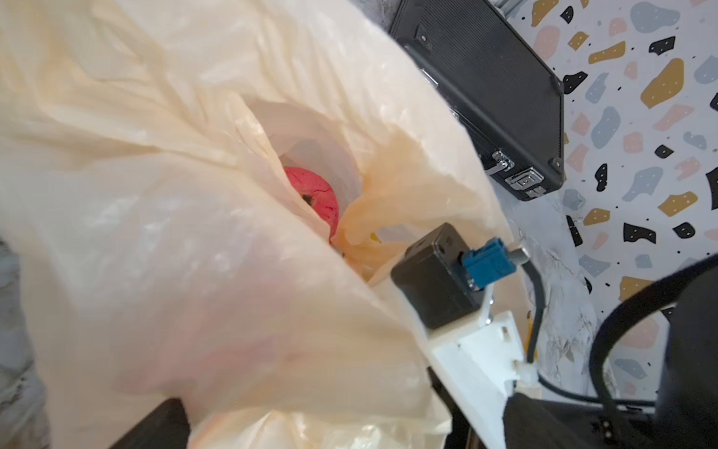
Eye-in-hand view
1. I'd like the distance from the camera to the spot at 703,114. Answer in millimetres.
471 millimetres
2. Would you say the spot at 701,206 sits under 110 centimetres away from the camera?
Yes
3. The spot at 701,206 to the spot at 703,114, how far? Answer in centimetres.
12.1 centimetres
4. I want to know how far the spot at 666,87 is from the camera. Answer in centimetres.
50.2 centimetres
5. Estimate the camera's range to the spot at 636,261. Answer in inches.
21.1 inches
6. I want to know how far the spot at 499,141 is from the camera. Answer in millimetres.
409 millimetres
